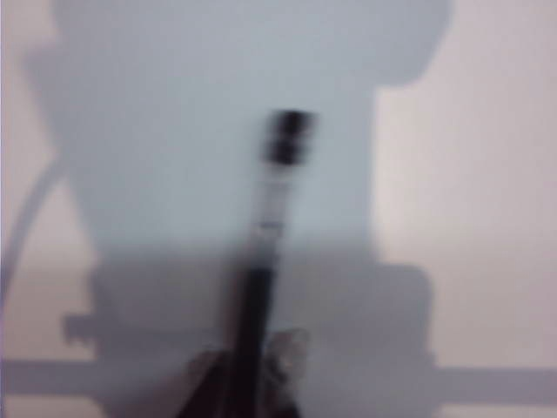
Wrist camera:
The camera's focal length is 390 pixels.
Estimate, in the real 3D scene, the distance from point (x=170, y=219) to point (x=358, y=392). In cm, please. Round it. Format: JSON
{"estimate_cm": 7}
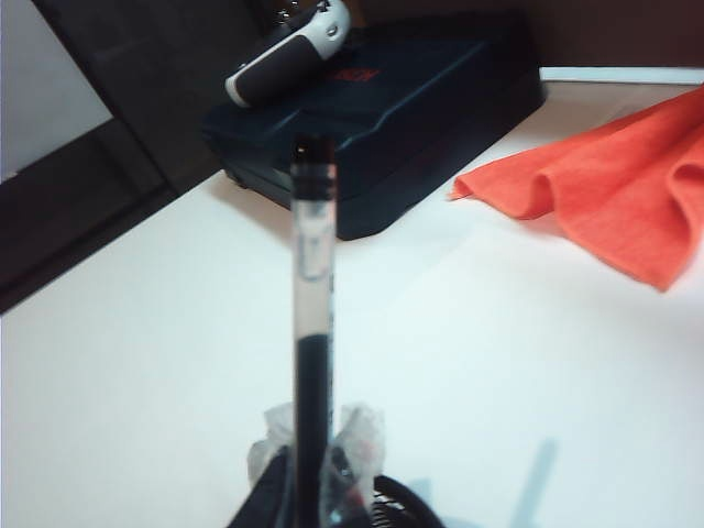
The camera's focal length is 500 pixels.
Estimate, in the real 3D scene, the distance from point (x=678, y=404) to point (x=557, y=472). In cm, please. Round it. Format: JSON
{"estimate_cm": 7}
